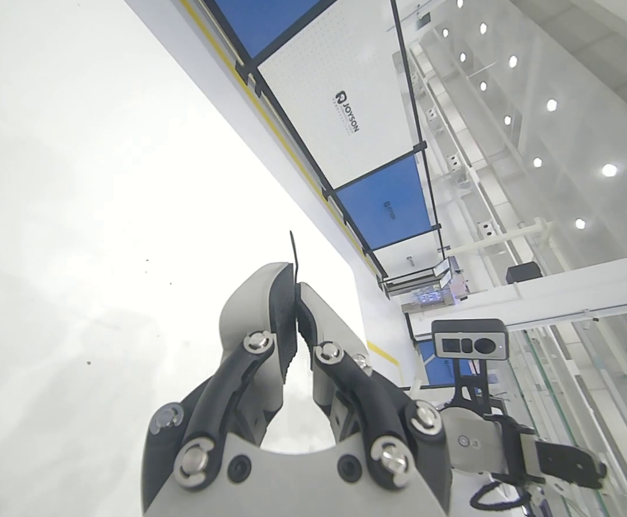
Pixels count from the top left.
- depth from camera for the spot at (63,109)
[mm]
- 200 millimeters.
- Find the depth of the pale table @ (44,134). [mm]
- 181 millimeters.
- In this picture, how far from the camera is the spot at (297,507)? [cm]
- 4.8 centimeters.
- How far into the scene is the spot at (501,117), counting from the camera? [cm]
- 491.1 centimeters.
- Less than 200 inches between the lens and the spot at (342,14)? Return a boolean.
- True
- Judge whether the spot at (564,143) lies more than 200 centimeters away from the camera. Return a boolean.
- True
